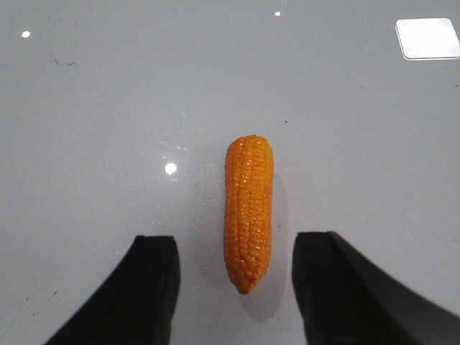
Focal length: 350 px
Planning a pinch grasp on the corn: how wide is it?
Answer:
around 0.036 m
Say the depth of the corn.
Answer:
around 0.288 m
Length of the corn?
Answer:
around 0.127 m
